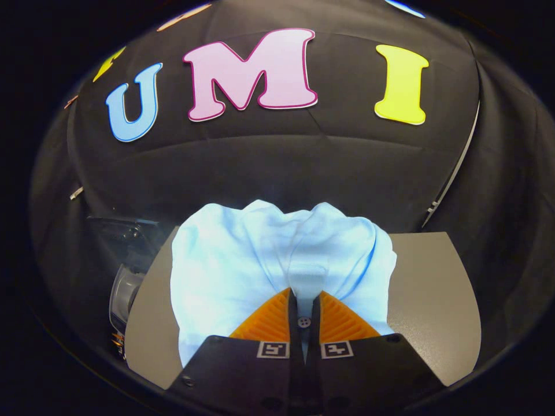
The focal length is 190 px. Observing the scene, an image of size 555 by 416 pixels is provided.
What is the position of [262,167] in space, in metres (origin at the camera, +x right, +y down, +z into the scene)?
(-0.045, -0.130, 0.519)

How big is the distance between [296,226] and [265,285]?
72 millimetres

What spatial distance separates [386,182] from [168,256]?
1.828 feet

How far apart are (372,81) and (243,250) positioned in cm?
48.0

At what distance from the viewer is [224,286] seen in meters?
0.144

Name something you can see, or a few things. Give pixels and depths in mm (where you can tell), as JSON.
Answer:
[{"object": "small button", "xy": [304, 322]}, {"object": "flat grey table", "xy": [429, 289], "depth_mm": 125}]

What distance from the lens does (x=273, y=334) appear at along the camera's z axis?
0.078m

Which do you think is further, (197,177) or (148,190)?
(148,190)

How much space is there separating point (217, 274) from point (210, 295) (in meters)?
0.023

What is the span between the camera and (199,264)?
0.163 metres

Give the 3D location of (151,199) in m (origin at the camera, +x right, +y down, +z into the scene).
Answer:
(-0.517, -0.045, 0.644)

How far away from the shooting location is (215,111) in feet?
1.403

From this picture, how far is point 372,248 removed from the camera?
5.86 inches

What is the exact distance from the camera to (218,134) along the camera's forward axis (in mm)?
474

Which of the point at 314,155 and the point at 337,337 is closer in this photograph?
the point at 337,337

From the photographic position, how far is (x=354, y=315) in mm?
90

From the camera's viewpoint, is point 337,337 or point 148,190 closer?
point 337,337

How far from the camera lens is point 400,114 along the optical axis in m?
0.346
